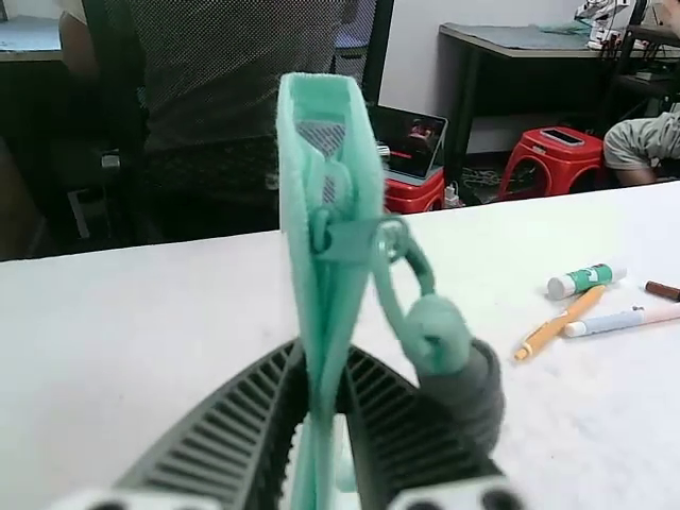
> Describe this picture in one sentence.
A black ribbed gripper holds a soft teal item over a white table with a few pens and a glue stick, while an office chair, desks and red stools stand behind.
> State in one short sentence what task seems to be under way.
The gripper seems to be picking up or moving a soft teal pouch above a white table.
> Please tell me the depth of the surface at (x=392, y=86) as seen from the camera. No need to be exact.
99 inches
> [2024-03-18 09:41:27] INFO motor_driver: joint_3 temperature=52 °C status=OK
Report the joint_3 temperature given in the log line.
52 °C
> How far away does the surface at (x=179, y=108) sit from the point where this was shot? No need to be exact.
35 inches
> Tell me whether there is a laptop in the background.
Yes, there is.
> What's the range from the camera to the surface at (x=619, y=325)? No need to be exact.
16 inches
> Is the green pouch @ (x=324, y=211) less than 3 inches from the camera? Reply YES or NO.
NO
